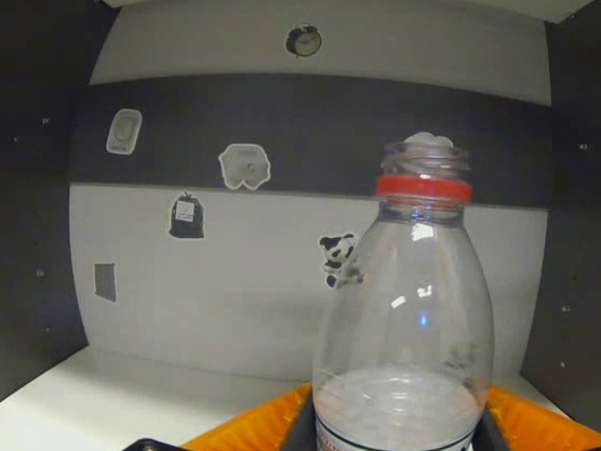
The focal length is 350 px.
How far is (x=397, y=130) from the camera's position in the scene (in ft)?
0.907

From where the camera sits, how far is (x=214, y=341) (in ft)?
1.072

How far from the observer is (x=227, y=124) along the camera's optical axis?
292 mm

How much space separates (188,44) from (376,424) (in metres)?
0.358

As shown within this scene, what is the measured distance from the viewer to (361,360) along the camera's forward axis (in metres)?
0.094

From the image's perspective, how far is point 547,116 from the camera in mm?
252

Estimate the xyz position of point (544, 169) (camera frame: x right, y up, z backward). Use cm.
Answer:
(22.4, 6.1, -26.0)

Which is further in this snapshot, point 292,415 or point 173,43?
point 173,43

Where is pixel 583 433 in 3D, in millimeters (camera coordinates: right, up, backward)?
(84, -81, -64)

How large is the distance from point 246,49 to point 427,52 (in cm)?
16.6

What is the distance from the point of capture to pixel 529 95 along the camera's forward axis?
0.832 feet

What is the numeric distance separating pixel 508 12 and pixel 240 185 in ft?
1.082

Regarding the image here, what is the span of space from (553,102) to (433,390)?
1.052 feet

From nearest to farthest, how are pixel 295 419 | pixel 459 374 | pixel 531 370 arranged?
pixel 459 374, pixel 295 419, pixel 531 370

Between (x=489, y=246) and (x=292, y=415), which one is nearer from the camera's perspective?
(x=292, y=415)

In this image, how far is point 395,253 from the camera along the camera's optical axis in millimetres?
95

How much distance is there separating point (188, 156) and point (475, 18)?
310 millimetres

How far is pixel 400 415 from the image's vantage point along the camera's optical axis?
0.086 metres

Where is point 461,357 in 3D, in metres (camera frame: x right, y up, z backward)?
(0.044, -0.045, -0.086)

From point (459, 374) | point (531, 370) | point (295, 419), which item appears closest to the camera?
point (459, 374)

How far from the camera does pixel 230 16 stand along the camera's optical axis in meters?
0.277

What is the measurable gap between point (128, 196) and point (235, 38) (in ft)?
0.639

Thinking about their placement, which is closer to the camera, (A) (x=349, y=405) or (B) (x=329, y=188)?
(A) (x=349, y=405)
